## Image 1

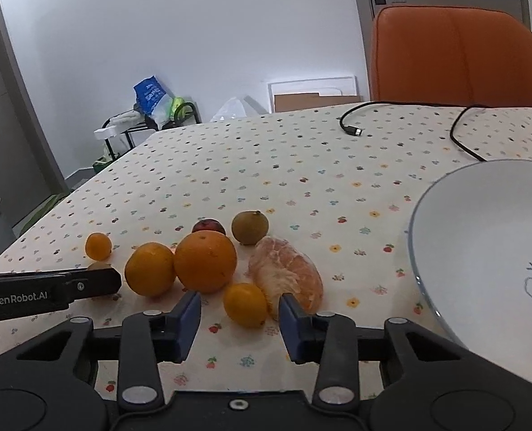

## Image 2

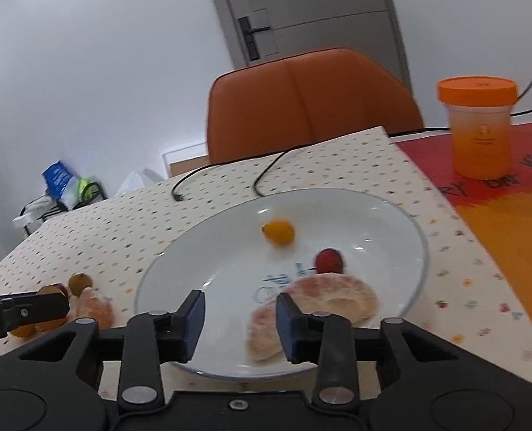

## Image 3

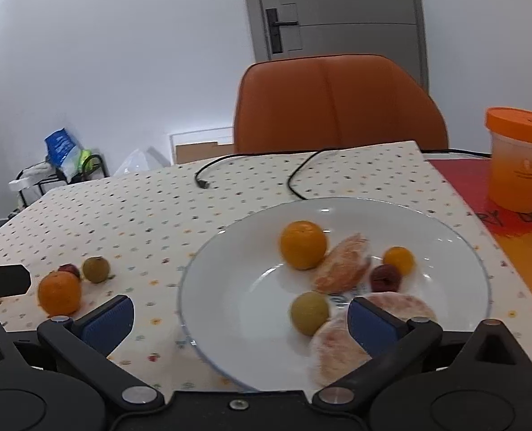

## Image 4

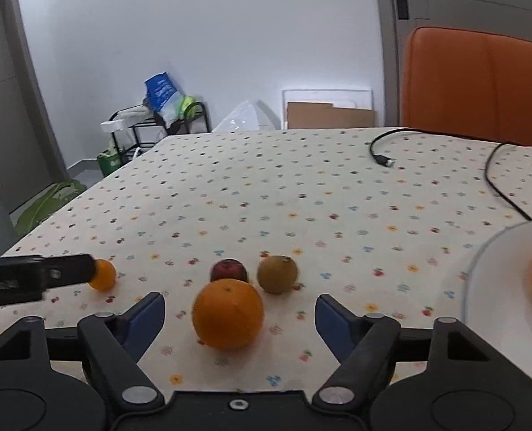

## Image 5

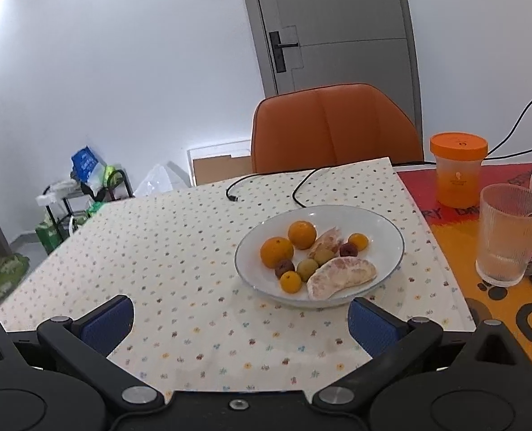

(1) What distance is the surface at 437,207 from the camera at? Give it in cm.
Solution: 51 cm
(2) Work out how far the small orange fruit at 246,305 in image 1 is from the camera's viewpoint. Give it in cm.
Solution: 18 cm
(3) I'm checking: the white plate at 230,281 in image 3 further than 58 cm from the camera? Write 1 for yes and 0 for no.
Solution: 0
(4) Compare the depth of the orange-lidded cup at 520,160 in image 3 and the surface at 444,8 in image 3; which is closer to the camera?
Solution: the orange-lidded cup at 520,160 in image 3
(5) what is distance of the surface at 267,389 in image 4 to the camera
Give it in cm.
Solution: 16 cm
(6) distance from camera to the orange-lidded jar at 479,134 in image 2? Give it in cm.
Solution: 31 cm
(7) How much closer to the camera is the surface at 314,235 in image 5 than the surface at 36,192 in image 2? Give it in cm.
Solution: 153 cm
